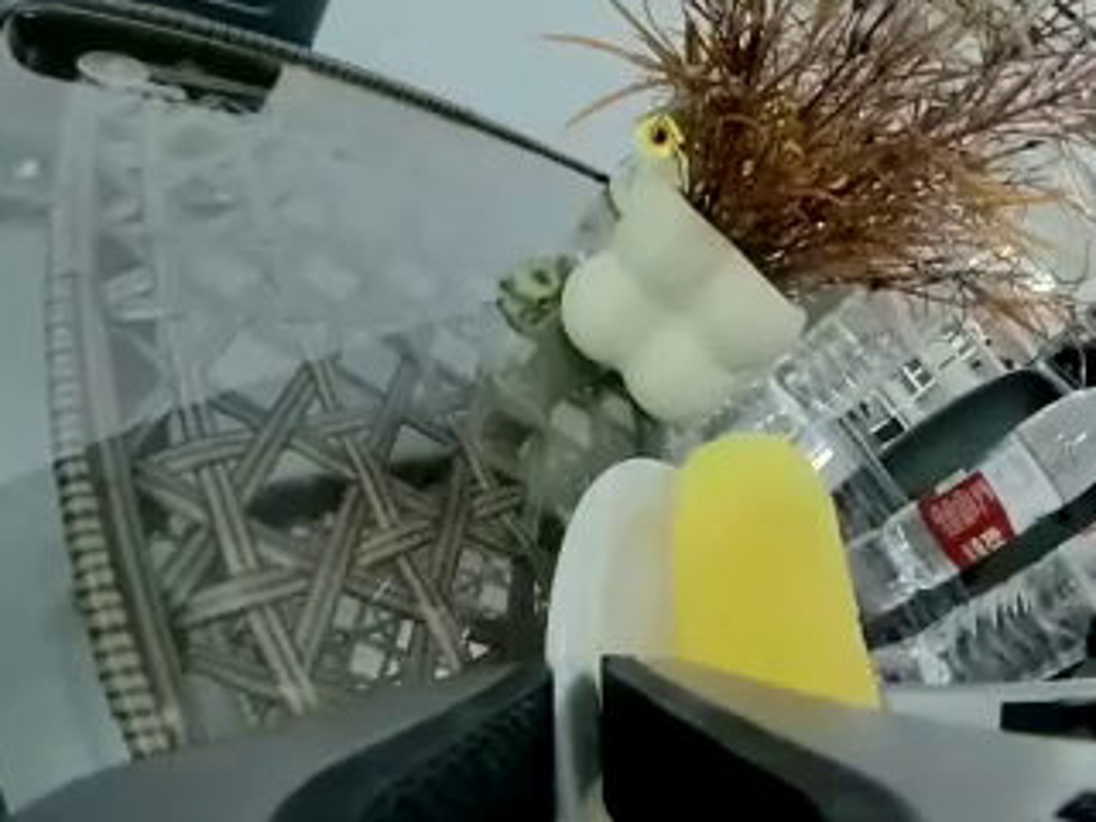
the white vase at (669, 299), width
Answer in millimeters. Approx. 85 millimeters
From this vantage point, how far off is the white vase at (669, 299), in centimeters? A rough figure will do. Approx. 20 centimeters
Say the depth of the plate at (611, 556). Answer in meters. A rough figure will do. Approx. 0.13 meters
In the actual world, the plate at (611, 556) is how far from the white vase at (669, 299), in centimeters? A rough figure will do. Approx. 12 centimeters
